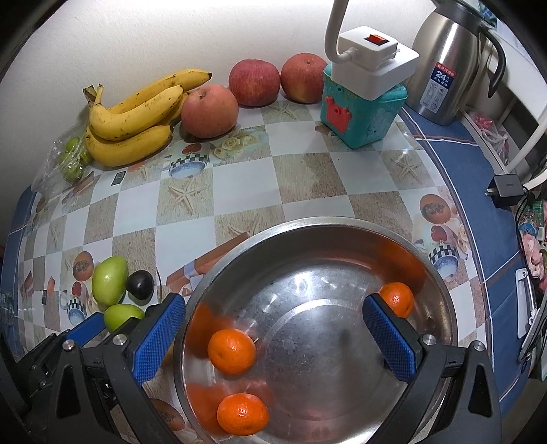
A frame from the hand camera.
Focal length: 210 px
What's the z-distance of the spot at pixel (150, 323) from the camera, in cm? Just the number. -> 7.8
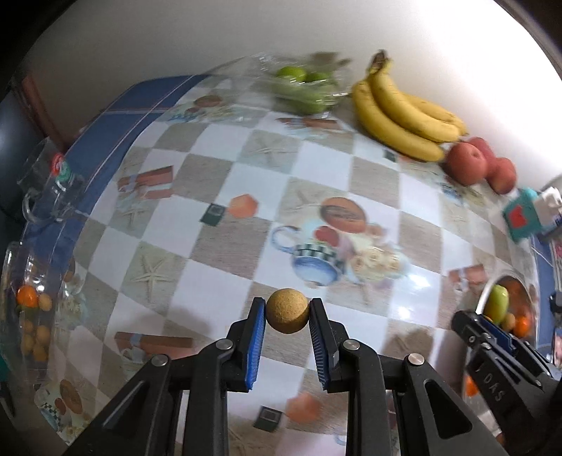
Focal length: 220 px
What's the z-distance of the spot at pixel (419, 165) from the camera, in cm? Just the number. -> 26.0
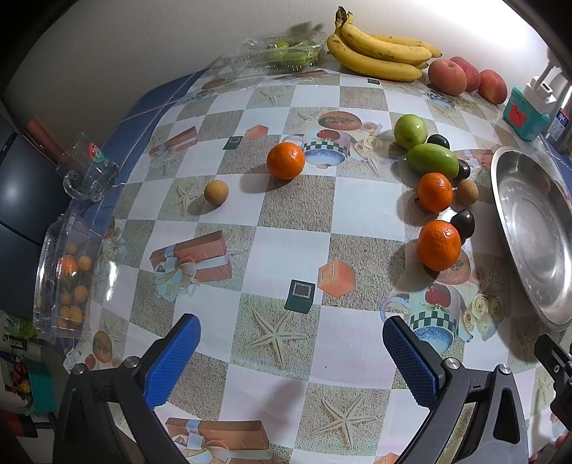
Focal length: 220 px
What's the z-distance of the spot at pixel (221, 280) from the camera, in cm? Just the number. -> 18.8
